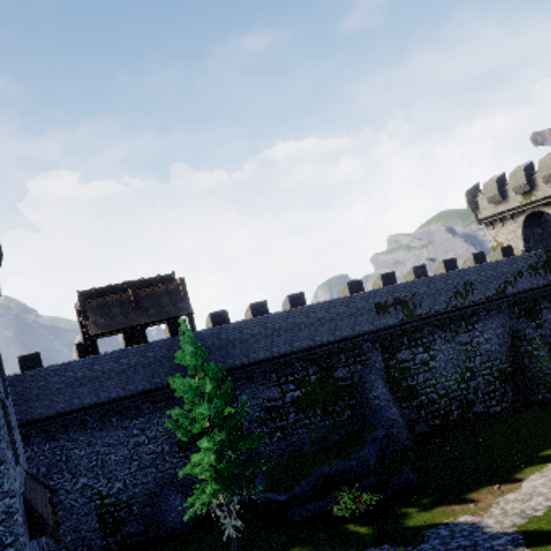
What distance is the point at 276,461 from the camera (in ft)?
101

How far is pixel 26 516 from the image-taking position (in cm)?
1421

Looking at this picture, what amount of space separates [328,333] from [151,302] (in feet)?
36.8

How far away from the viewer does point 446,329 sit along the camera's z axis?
3757 cm

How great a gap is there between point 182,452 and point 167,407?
8.98ft

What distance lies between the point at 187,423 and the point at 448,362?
72.2 ft

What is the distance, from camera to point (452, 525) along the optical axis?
2158cm

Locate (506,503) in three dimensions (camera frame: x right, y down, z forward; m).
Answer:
(9.66, 9.88, 22.96)

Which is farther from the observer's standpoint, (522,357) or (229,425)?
(522,357)

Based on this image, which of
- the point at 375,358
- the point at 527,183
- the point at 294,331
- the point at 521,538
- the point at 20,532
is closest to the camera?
the point at 20,532

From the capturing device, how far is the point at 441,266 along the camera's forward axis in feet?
144

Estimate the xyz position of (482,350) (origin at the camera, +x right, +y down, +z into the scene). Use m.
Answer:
(14.17, 5.65, 38.89)

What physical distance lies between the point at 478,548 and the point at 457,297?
2101cm

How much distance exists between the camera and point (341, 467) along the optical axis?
84.9ft

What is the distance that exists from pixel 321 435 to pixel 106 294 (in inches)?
581

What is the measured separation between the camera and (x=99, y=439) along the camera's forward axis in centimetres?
2635

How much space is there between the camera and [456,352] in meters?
37.9

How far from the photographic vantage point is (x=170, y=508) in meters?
26.6

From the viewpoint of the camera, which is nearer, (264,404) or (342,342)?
(264,404)

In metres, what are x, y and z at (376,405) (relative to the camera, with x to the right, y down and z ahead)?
(6.12, 8.41, 33.20)

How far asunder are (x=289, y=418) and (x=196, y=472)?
12456mm

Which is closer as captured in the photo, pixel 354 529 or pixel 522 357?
pixel 354 529

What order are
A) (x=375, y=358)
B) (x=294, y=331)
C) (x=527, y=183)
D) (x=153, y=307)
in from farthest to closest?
(x=527, y=183) → (x=375, y=358) → (x=294, y=331) → (x=153, y=307)
